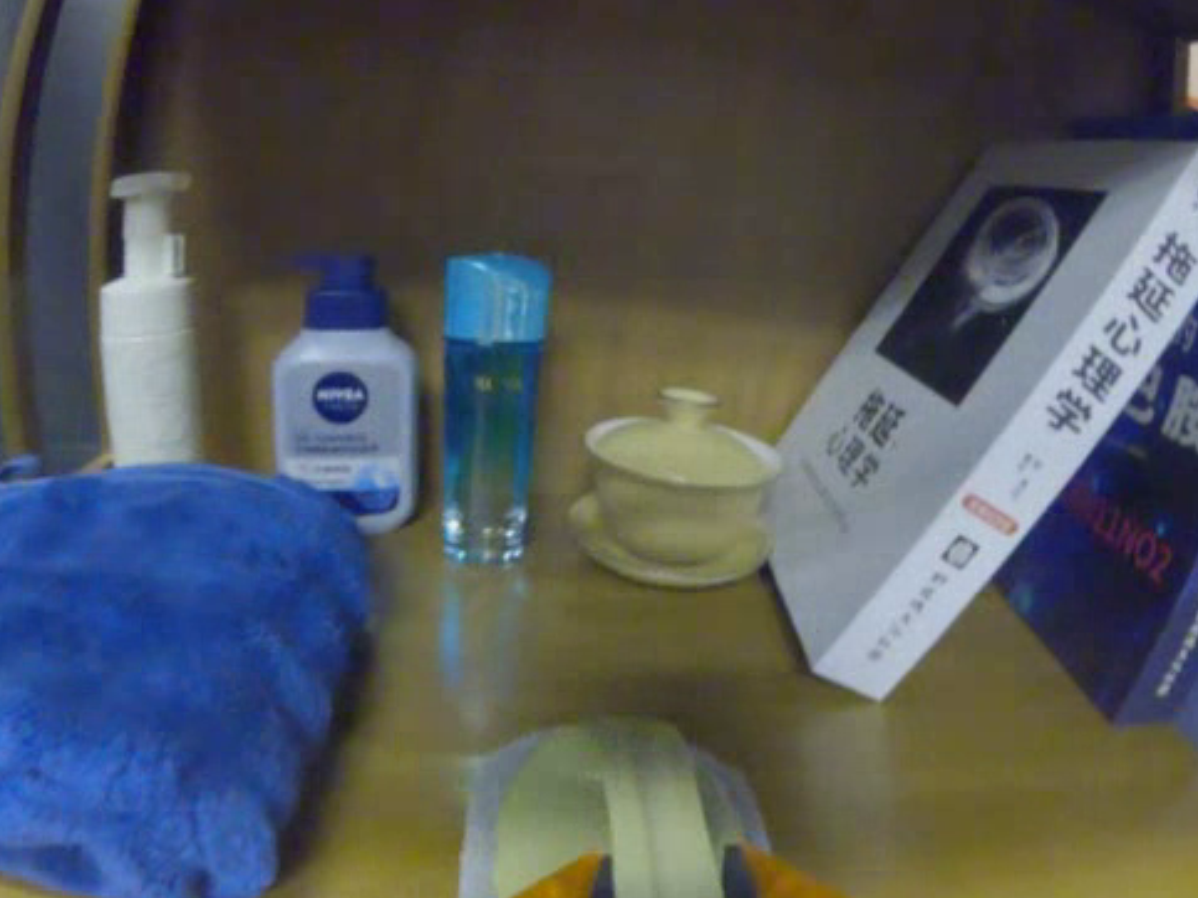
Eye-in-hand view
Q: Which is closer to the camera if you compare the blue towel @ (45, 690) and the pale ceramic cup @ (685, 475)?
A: blue towel
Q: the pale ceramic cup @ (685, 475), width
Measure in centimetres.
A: 7.1
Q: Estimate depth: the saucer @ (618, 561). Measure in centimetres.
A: 32.1
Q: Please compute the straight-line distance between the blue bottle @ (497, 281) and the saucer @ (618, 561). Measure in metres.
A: 0.133
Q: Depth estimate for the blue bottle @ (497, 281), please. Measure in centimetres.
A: 27.2
